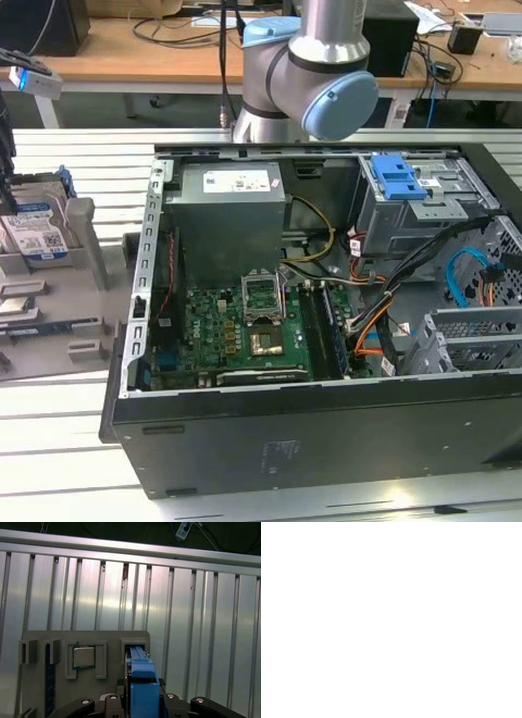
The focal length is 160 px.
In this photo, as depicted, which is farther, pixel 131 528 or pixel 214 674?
pixel 131 528

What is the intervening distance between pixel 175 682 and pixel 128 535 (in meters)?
1.10

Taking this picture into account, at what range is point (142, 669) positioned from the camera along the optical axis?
0.12m

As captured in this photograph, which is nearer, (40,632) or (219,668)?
(40,632)

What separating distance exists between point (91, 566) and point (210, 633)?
0.24 meters

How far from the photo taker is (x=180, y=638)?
0.28m

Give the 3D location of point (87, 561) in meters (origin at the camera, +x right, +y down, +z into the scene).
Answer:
(-0.073, -0.104, 0.277)

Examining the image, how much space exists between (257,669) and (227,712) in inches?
10.15

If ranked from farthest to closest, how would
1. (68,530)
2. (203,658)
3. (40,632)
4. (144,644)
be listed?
(68,530)
(203,658)
(40,632)
(144,644)

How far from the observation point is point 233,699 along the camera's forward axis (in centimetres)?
28.2

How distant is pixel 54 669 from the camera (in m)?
0.26

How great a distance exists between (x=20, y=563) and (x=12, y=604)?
0.07 metres

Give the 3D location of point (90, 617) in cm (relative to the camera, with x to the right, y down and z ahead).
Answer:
(-6.6, -0.7, 27.5)

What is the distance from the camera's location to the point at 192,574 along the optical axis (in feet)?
0.95

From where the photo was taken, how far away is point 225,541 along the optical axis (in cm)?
117.0

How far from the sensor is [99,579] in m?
0.28

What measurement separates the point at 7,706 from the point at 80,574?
251mm

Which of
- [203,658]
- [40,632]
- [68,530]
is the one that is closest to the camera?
[40,632]

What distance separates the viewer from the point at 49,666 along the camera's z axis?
0.806ft

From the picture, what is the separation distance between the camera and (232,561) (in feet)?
0.94

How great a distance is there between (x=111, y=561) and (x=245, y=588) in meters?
0.25

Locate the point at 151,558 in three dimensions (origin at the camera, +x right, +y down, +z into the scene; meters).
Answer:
(0.038, -0.111, 0.281)

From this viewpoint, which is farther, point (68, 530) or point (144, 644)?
point (68, 530)
